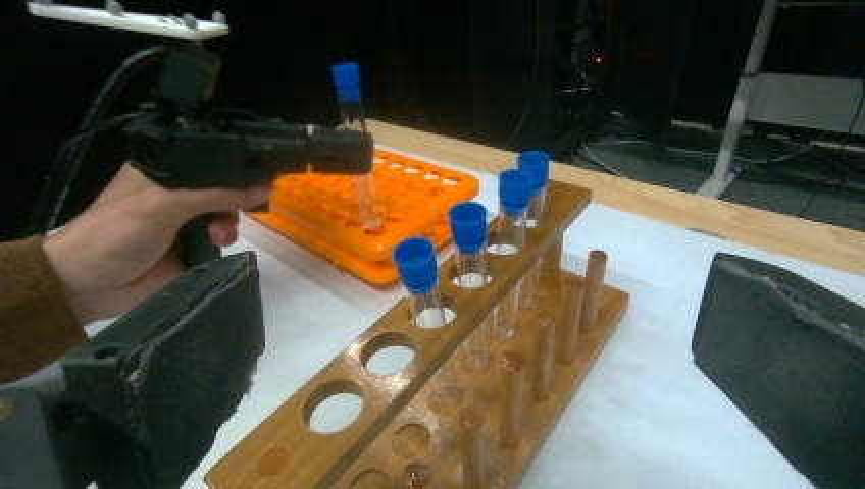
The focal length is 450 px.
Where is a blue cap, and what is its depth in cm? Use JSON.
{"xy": [466, 214], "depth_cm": 19.4}
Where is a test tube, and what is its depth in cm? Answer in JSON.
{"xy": [347, 70], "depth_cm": 26.9}
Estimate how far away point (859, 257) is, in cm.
34.2
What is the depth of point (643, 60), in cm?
169.6
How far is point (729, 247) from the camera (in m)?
0.343
